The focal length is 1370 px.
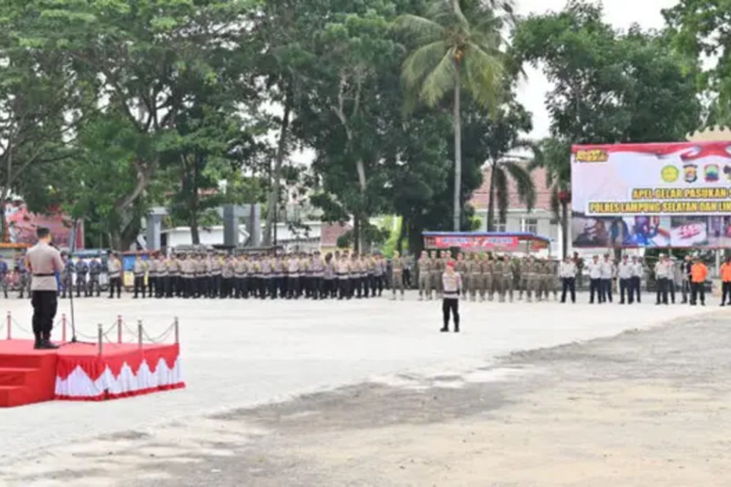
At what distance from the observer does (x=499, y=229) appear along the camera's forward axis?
7656 cm

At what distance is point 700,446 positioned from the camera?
1227 cm

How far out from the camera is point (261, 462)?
11.6 m

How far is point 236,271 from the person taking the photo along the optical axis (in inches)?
1706

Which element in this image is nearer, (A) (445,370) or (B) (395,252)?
(A) (445,370)

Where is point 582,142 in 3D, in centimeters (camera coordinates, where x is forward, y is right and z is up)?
(5375, 850, 398)

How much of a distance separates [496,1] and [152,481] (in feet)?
146

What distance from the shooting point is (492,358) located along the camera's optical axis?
20.9 meters

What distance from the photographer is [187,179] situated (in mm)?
56469

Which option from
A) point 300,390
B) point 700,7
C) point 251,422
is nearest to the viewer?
point 251,422

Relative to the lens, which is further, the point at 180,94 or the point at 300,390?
the point at 180,94

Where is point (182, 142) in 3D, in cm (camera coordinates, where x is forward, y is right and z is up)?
(5091, -681, 375)

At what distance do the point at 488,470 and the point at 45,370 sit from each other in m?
6.61

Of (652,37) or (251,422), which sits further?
(652,37)

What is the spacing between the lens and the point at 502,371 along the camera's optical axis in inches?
752

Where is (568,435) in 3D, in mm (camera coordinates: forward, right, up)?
(12977, 1925, -1821)

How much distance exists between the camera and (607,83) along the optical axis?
2045 inches

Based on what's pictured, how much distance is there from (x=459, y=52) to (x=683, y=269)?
11264 millimetres

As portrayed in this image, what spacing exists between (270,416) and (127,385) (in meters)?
2.46

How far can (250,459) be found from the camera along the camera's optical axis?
11.8 metres

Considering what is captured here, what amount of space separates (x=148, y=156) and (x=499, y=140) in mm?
14805

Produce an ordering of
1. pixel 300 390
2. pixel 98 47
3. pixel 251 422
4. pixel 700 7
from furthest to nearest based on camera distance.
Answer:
pixel 98 47 → pixel 700 7 → pixel 300 390 → pixel 251 422

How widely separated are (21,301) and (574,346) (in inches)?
974
